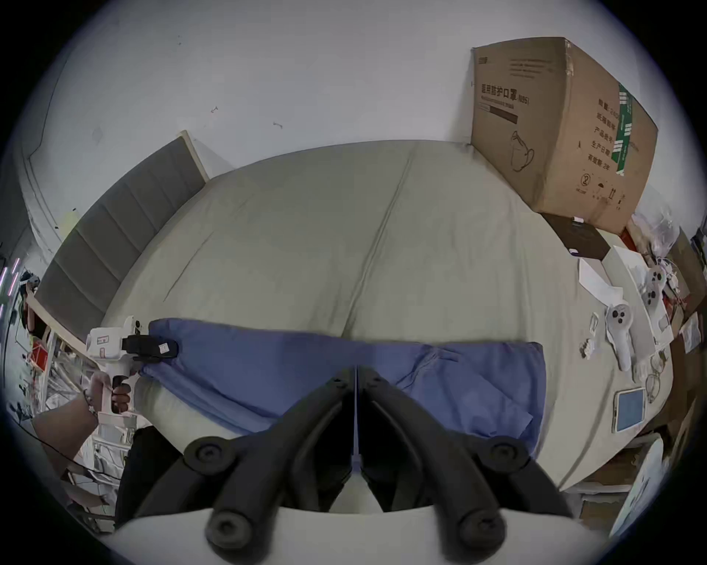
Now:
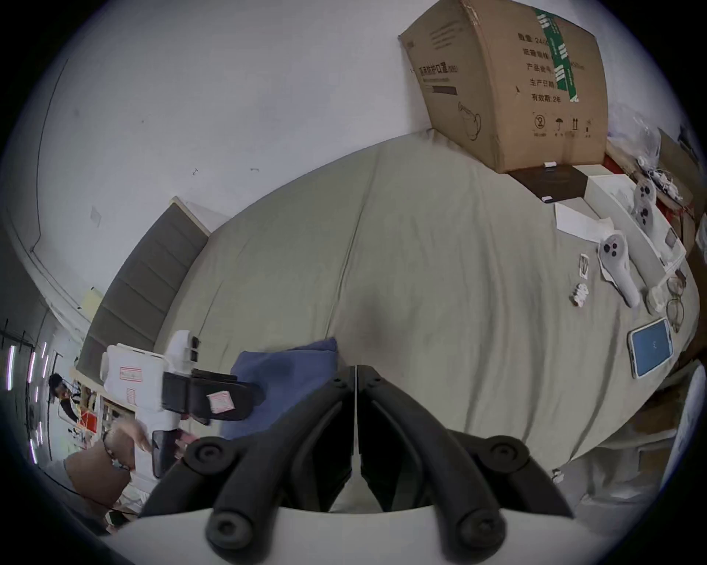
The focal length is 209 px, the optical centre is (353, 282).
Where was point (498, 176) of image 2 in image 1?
[533, 214]
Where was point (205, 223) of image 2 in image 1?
[206, 167]
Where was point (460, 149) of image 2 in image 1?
[498, 174]
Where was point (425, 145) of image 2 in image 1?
[464, 158]
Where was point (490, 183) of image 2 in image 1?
[526, 218]
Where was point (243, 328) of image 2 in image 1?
[228, 295]
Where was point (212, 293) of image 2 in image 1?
[197, 244]
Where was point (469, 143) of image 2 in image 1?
[509, 172]
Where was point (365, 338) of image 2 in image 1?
[387, 346]
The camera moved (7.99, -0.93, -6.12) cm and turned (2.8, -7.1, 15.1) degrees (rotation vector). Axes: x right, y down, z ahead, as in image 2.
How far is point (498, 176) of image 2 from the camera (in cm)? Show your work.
In image 1: (533, 214)
Lens distortion: too large to triangulate
Estimated depth ≈ 40.6 cm
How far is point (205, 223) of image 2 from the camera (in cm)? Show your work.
In image 1: (206, 167)
Lens distortion: too large to triangulate
Estimated depth ≈ 116.2 cm
